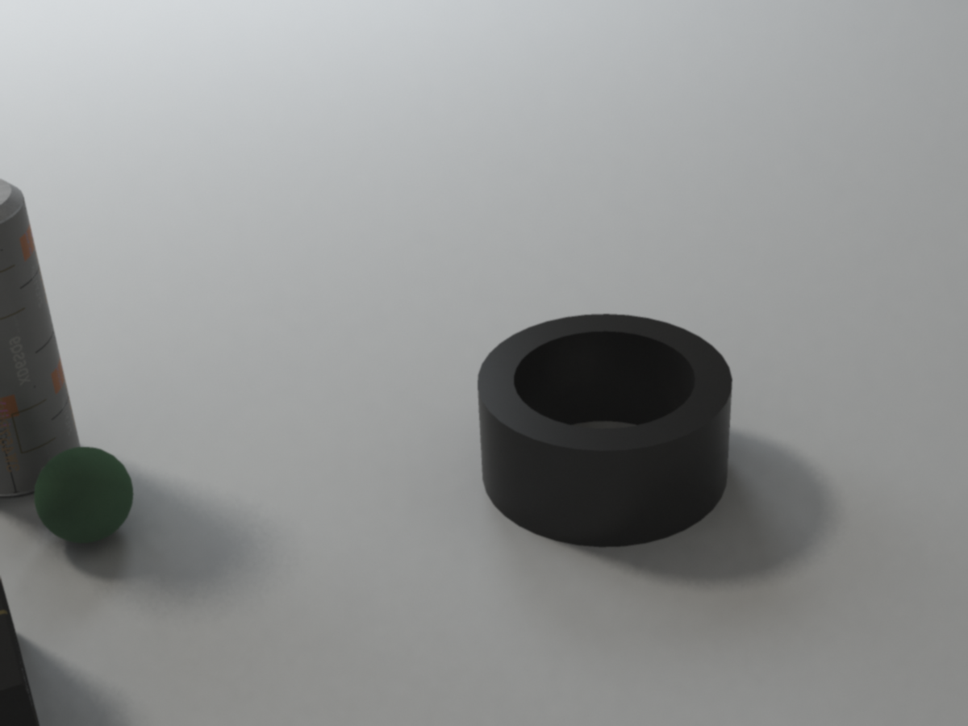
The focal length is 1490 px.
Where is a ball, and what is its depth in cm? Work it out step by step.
Position in the image: (83, 494)
Endpoints: (35, 494), (132, 494)
Apparent span = 132 - 35 = 97 px
Actual span: about 3.9 cm
Depth = focal length * actual span / apparent span = 1490 * 3.9 / 97 = 59.9 cm
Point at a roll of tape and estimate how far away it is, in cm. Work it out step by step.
Position in the image: (604, 465)
Endpoints: (480, 430), (729, 430)
Apparent span = 729 - 480 = 249 px
Actual span: about 10.3 cm
Depth = focal length * actual span / apparent span = 1490 * 10.3 / 249 = 61.6 cm
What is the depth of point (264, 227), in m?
0.870
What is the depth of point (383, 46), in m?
1.121
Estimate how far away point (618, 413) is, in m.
0.681
